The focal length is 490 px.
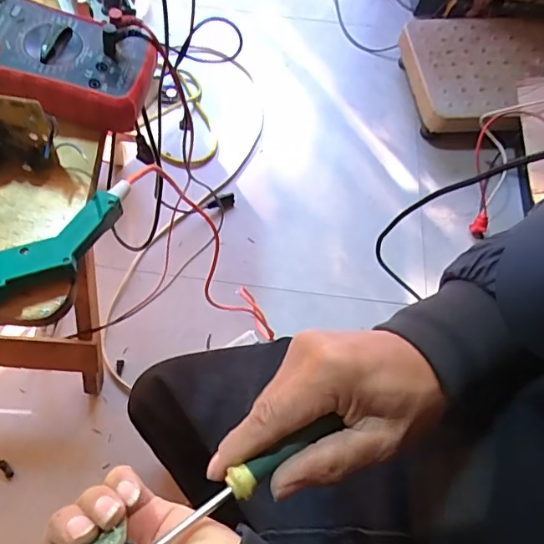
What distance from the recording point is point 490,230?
1.044 metres

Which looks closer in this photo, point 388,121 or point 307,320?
point 307,320

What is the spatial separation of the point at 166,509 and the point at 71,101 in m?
0.299

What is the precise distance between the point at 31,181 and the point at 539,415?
1.221 feet

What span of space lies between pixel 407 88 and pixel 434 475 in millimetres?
1066

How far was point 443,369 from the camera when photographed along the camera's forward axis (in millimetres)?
298

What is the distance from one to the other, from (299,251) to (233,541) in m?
0.769

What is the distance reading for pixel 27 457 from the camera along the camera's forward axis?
0.770 m

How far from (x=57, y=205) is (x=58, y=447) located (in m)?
0.573

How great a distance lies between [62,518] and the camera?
0.839 ft

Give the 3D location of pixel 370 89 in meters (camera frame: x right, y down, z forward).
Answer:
(0.238, -0.445, 1.229)

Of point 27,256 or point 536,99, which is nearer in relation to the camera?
point 27,256

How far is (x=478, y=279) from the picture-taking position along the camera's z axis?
0.336m

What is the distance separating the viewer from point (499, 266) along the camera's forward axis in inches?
12.99

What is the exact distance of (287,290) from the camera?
37.85 inches

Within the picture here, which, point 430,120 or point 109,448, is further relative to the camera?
point 430,120

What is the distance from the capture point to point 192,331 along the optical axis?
88.3cm

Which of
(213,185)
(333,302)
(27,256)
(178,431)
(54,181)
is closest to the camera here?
(27,256)

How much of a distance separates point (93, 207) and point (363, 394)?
0.227 meters

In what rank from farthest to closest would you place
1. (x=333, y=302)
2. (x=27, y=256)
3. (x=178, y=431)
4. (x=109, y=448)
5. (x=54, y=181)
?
(x=333, y=302) > (x=109, y=448) > (x=178, y=431) > (x=54, y=181) > (x=27, y=256)

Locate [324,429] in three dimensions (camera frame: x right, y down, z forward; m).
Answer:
(0.029, 0.088, 0.279)

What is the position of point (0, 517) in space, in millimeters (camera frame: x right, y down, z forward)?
(-418, 378, 729)

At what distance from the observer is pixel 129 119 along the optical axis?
0.387m
